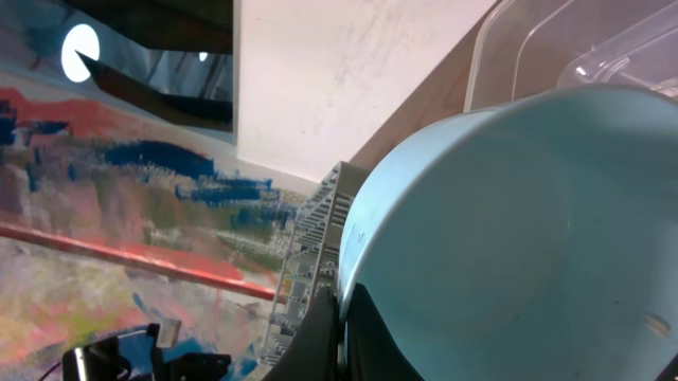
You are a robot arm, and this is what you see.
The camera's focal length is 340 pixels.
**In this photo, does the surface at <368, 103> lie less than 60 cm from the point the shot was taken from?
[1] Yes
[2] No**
2

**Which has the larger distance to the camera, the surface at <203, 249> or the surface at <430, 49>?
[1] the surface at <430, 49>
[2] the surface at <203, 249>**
2

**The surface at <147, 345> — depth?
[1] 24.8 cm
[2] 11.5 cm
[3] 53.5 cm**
3

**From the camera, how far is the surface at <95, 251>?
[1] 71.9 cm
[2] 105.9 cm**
2

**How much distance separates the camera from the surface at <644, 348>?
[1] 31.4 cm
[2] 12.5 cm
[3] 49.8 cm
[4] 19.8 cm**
2

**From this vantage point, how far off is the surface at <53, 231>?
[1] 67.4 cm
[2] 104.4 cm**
2

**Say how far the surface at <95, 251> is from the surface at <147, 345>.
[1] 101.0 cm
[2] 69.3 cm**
2

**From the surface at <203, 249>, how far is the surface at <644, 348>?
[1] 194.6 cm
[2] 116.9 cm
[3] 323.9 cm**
2

